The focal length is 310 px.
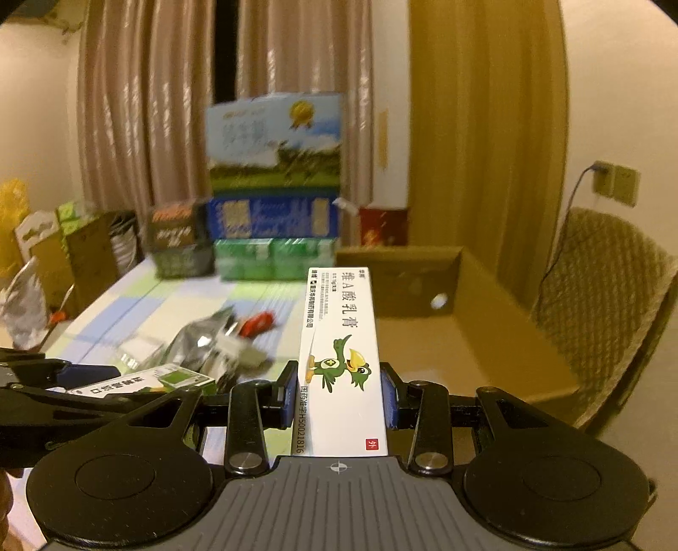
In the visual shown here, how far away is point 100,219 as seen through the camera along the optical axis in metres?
1.159

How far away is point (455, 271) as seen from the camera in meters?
0.492

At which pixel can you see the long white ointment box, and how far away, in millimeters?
(339,360), 128 millimeters

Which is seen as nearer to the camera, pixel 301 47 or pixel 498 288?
pixel 498 288

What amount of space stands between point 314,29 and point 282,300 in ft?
4.683

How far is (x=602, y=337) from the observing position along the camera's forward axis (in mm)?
523

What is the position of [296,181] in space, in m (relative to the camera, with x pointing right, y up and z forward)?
(-0.077, 0.211, 0.571)

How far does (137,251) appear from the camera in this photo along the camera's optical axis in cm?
154.4

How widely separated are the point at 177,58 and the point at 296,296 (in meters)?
1.558

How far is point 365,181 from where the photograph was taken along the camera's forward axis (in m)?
1.488

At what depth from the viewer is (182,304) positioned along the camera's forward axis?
58.7 centimetres

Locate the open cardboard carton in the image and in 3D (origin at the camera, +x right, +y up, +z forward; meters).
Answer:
[487, 335], at (0.203, -0.056, 0.395)

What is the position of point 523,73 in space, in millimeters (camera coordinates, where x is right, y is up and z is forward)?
(499, 593, 590)

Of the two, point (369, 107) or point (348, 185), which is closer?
point (369, 107)

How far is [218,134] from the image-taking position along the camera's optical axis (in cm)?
52.9

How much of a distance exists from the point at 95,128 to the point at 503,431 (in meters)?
2.214

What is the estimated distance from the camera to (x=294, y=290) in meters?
0.639

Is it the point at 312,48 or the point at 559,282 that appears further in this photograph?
the point at 312,48

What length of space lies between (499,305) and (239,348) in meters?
0.336
